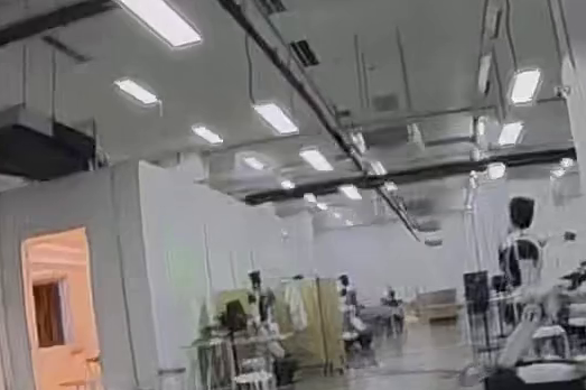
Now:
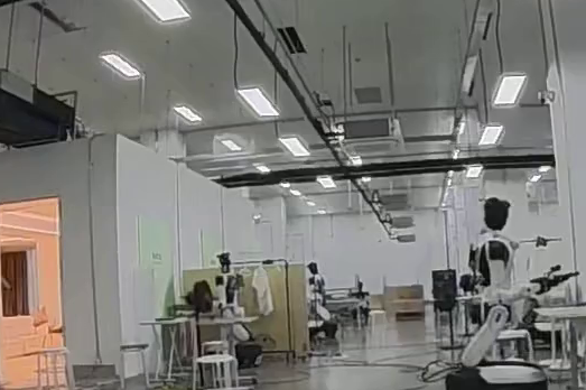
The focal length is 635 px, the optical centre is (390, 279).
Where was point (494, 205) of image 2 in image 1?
[519, 204]
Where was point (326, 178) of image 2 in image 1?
[350, 189]
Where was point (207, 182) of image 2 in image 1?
[232, 201]
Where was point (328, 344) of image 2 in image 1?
[365, 354]
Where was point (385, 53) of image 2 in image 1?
[399, 59]
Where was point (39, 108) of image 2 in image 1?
[59, 140]
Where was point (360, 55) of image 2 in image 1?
[374, 63]
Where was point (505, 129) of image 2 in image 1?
[524, 126]
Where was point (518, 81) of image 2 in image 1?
[533, 77]
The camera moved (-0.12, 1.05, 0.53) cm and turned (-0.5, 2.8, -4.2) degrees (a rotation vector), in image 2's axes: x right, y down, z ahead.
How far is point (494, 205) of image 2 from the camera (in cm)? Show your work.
In image 1: (519, 204)
Lens distortion: small
Corrected for the turn = (519, 204) rotated by (0.5, -2.8, 4.2) degrees = (492, 208)
Disparity in y = 208 − 205 = 3 px, too small to triangulate
Depth by eye ≈ 458.1 cm
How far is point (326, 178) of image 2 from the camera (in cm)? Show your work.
In image 1: (350, 189)
Lens distortion: small
Corrected for the turn = (350, 189) rotated by (0.5, -2.8, 4.2) degrees = (326, 179)
Disparity in y = 179 − 178 = 1 px, too small to triangulate
Depth by eye ≈ 772.5 cm
